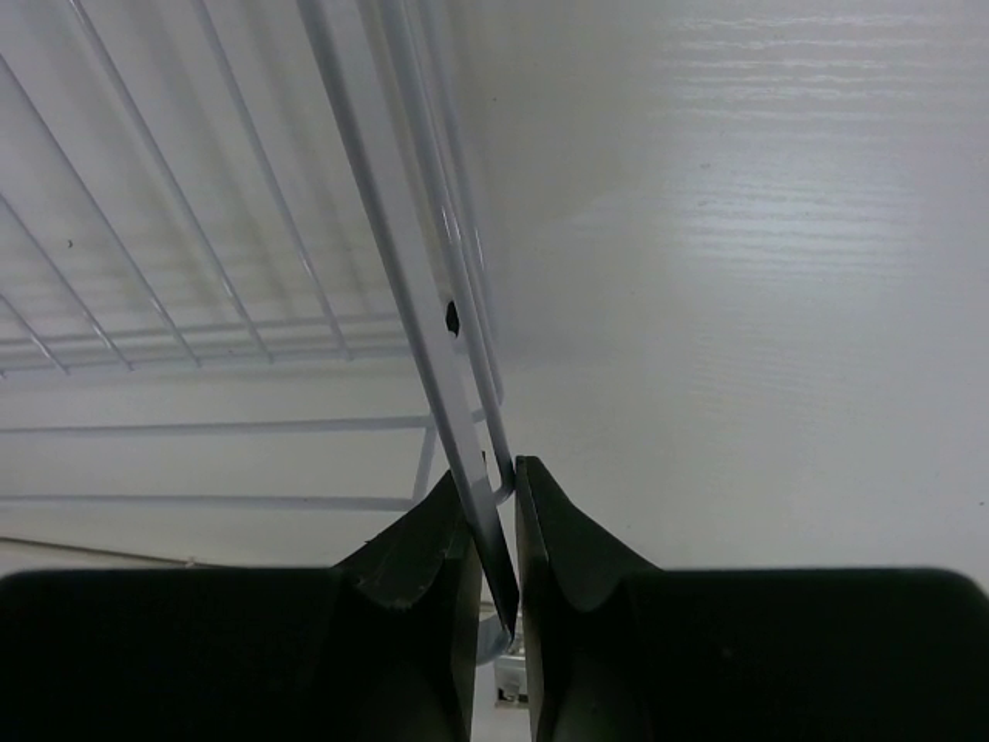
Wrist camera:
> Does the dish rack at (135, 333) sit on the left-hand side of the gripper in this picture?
Yes
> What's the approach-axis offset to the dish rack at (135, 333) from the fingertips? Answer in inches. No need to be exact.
4in
